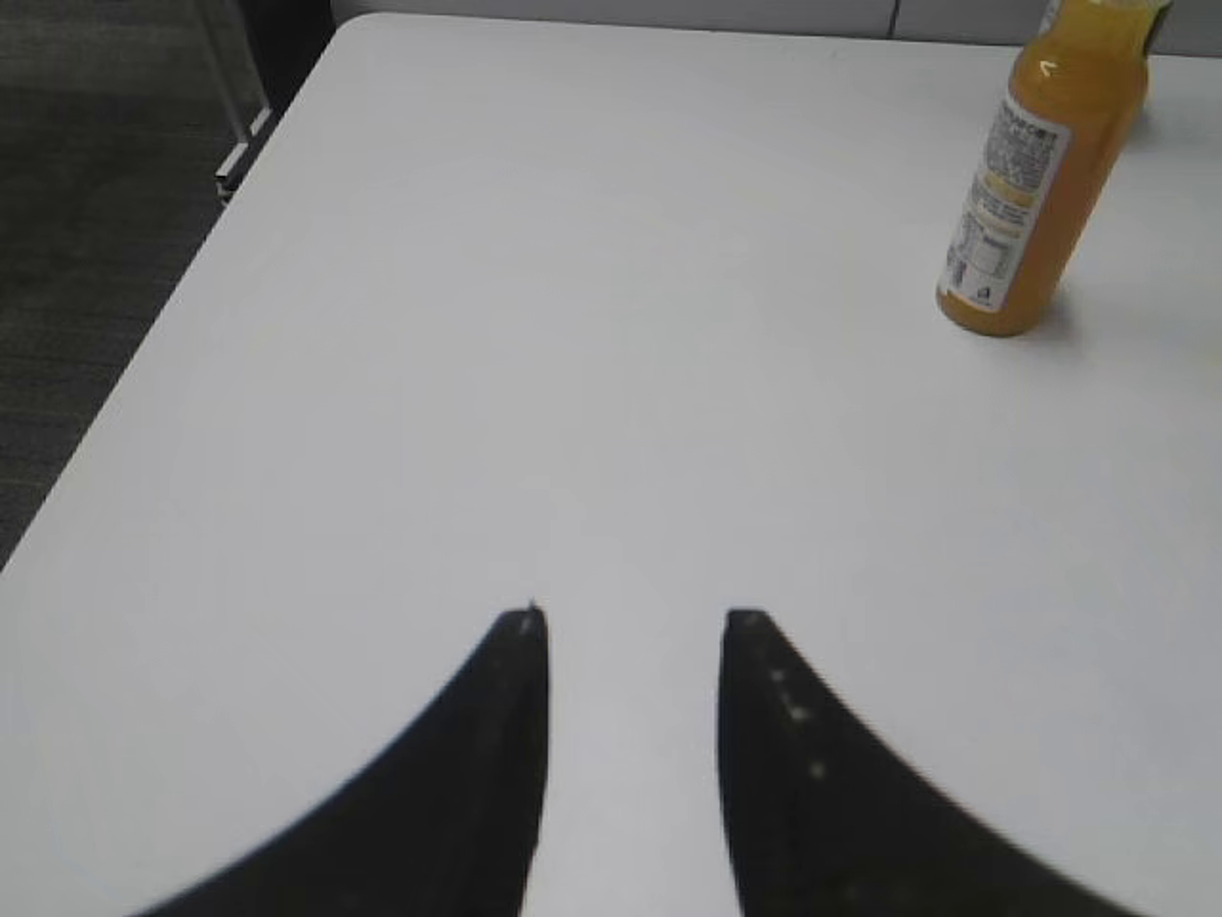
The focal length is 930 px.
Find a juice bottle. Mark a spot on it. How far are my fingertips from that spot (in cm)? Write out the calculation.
Where the fingertips would meet: pixel (633, 685), depth: about 12.0 cm
Juice bottle: pixel (1041, 172), depth: about 40.4 cm
Forward = object depth - fingertip depth = 40.4 - 12.0 = 28.4 cm
Right of the fingertips: about 17.9 cm
Down from the fingertips: about -14.3 cm
Total distance = sqrt(forward^2 + right^2 + down^2) = sqrt(28.4^2 + 17.9^2 + (-14.3)^2) = 36.5 cm
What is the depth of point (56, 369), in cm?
134.5
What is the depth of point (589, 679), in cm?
36.6
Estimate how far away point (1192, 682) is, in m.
0.354
